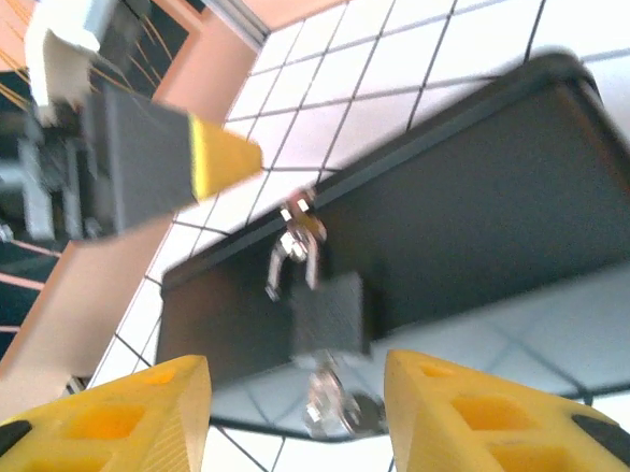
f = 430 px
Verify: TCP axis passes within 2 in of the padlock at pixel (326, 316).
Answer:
yes
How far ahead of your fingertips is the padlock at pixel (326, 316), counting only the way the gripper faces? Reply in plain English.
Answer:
The remaining forward travel before the fingers are even with the padlock at pixel (326, 316) is 2.1 in.
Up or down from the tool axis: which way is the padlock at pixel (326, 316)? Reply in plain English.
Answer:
For pointing at the padlock at pixel (326, 316), the required vertical shift in gripper coordinates is down.
